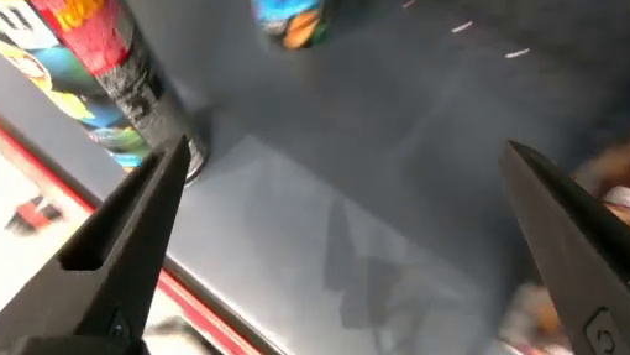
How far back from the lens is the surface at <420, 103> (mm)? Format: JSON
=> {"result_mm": 368}
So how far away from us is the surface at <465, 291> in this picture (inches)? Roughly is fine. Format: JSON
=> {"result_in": 12}
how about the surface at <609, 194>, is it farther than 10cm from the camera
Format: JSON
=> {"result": true}
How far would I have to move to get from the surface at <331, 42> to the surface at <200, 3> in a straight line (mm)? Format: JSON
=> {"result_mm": 143}
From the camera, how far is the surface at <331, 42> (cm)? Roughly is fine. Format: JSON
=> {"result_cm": 39}
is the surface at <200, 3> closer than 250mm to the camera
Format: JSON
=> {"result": false}
